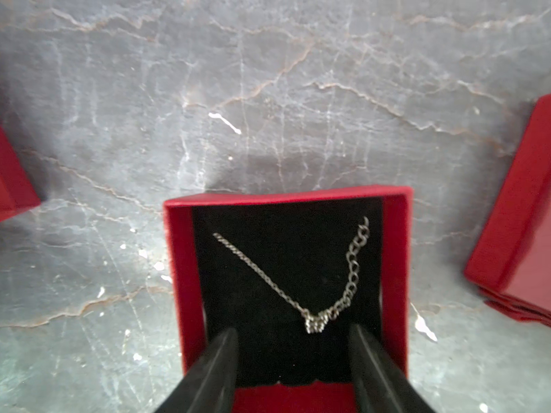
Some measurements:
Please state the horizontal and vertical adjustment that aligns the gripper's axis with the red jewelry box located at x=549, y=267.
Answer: 4.0 inches right, 1.0 inches up
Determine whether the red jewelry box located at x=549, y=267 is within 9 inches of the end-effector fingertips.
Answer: yes
